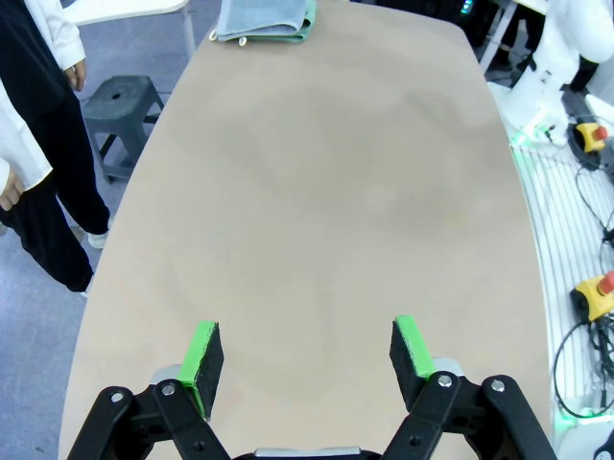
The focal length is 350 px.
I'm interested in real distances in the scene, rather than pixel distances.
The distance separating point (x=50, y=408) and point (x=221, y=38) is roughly 1453 millimeters.
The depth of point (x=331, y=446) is 315 millimeters.
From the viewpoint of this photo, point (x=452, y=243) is 434 millimeters away.
